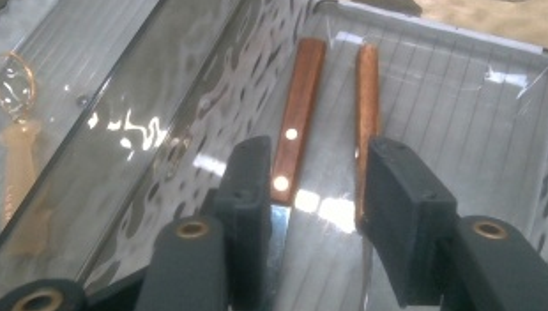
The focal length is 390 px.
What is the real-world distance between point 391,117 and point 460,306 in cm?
15.3

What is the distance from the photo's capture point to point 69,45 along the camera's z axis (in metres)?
0.26

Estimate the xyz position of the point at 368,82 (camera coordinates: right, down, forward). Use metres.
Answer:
(0.051, -0.039, 0.203)

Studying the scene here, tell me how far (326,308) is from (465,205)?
0.09 m

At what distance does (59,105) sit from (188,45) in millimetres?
111

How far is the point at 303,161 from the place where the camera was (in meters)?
0.21

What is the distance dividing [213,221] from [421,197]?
0.136 feet

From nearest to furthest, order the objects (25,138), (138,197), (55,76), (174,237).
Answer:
(174,237), (138,197), (25,138), (55,76)

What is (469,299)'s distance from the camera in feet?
0.21

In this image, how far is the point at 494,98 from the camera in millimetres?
207

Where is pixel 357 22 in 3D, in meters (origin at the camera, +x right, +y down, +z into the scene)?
(0.053, -0.084, 0.237)

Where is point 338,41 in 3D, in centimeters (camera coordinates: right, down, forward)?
(4.0, -7.1, 23.4)

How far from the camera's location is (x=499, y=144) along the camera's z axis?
19.8 cm

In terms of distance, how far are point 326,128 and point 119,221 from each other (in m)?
0.12

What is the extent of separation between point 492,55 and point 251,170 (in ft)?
0.63

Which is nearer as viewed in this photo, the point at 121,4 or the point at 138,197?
the point at 138,197

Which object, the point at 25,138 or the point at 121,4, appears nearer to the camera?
the point at 25,138

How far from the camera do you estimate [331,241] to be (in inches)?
7.57

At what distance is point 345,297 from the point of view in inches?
7.19

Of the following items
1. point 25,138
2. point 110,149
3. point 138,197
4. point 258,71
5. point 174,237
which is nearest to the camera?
point 174,237

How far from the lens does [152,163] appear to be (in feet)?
0.46

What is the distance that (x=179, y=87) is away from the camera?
20.0 cm

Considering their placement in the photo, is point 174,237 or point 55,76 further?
point 55,76
